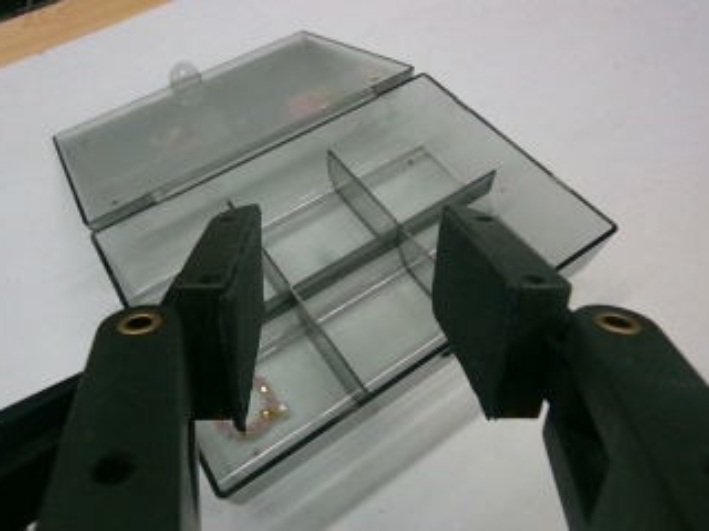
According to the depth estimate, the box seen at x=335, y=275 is twenty-three centimetres from the camera.
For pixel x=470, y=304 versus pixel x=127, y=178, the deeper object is pixel x=127, y=178.
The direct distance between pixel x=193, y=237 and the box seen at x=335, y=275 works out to seven centimetres.
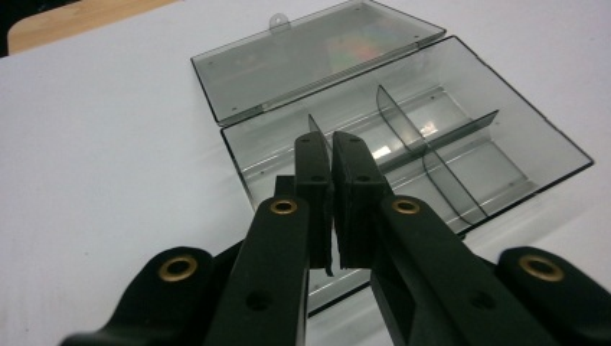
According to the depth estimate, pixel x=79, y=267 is twenty centimetres from the camera.
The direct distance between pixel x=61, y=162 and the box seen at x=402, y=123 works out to twenty-seven centimetres.
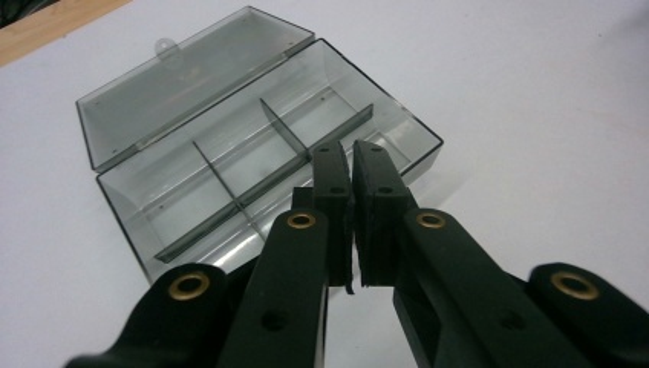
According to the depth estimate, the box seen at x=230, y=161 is twenty-six centimetres from the camera.
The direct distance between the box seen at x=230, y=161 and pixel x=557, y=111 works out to twenty-six centimetres.
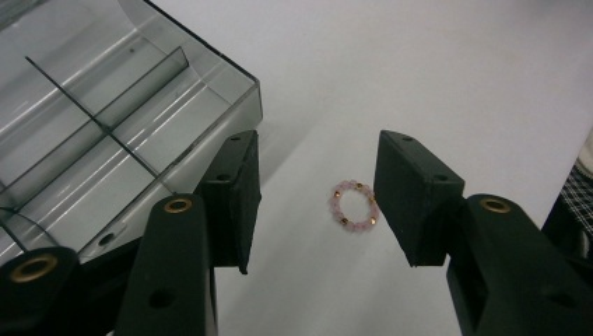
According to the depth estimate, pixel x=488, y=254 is six centimetres from the camera.
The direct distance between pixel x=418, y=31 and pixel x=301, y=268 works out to eighteen centimetres.
